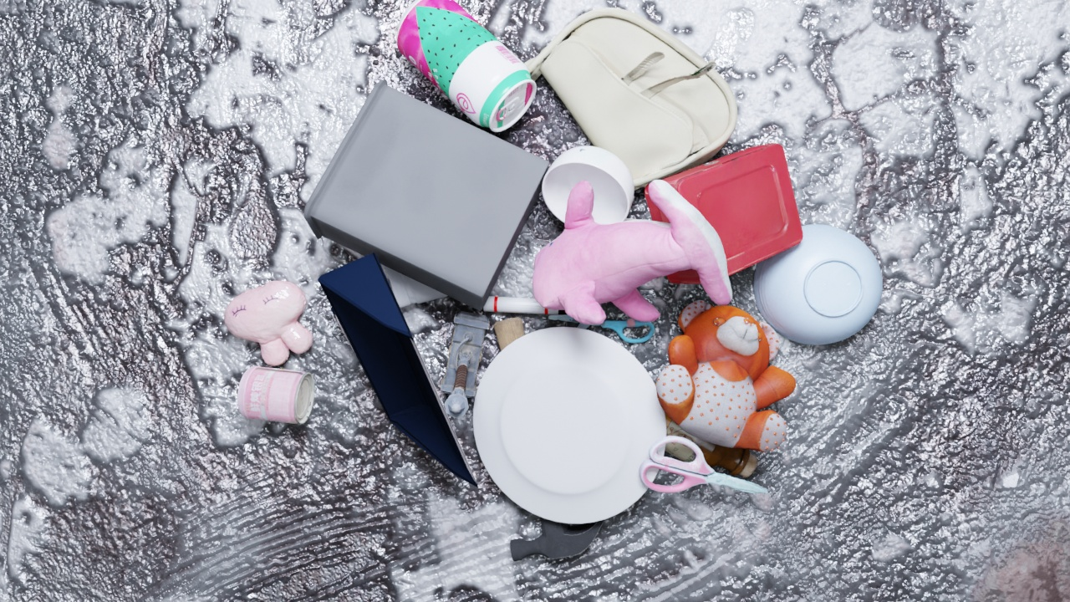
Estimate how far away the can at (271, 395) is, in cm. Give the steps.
Edges: (236, 395), (314, 395)
True size ≈ 9.8 cm
Size in the image = 314 - 236 = 78 px
Focal length ≈ 770 px
Distance from the camera = focal length · true size / size in the image = 770 · 9.8 / 78 = 96.7 cm
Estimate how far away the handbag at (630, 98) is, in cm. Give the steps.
Edges: (578, 17), (704, 161)
True size ≈ 22.2 cm
Size in the image = √((704 - 578)² + (161 - 17)²) = 191 px
Distance from the camera = focal length · true size / size in the image = 770 · 22.2 / 191 = 89.5 cm
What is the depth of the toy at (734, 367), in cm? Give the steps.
Edges: (727, 304), (727, 447)
True size ≈ 16.6 cm
Size in the image = 447 - 304 = 143 px
Distance from the camera = focal length · true size / size in the image = 770 · 16.6 / 143 = 89.4 cm
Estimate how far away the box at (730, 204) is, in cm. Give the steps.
Edges: (673, 187), (782, 147)
True size ≈ 13.3 cm
Size in the image = √((782 - 673)² + (187 - 147)²) = 116 px
Distance from the camera = focal length · true size / size in the image = 770 · 13.3 / 116 = 88.3 cm
